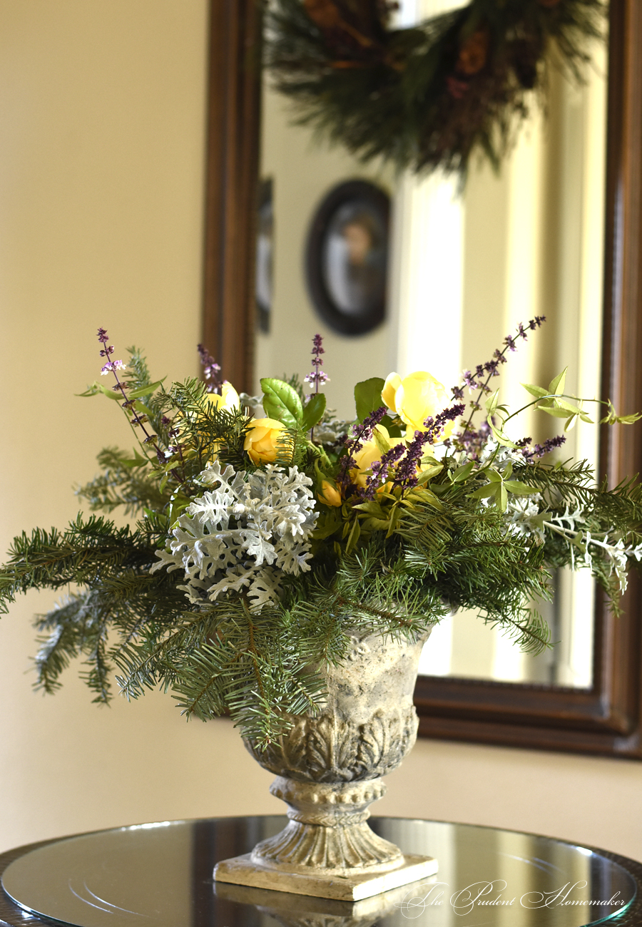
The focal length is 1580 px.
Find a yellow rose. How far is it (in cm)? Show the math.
Pixel: (416, 399)
Edges: (386, 381), (454, 422)
Apparent span = sqrt((454 - 386)^2 + (422 - 381)^2) = 79 px
Physical span: about 7.0 cm
Distance = focal length * physical span / apparent span = 1580 * 7.0 / 79 = 140.0 cm
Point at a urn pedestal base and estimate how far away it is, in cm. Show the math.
Pixel: (326, 846)
Edges: (216, 867), (435, 859)
Apparent span = sqrt((435 - 216)^2 + (867 - 859)^2) = 219 px
Physical span: about 20.2 cm
Distance = focal length * physical span / apparent span = 1580 * 20.2 / 219 = 145.7 cm
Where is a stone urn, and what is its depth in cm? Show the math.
Pixel: (340, 781)
Edges: (303, 893), (389, 635)
Apparent span = sqrt((389 - 303)^2 + (893 - 635)^2) = 272 px
Physical span: about 24.8 cm
Distance = focal length * physical span / apparent span = 1580 * 24.8 / 272 = 144.1 cm
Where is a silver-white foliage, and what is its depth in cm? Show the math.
Pixel: (243, 534)
Edges: (180, 586), (312, 484)
Apparent span = sqrt((312 - 180)^2 + (586 - 484)^2) = 167 px
Physical span: about 14.2 cm
Distance = focal length * physical span / apparent span = 1580 * 14.2 / 167 = 134.3 cm
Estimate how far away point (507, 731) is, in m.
2.161
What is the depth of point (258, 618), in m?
1.346
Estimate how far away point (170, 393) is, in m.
1.416
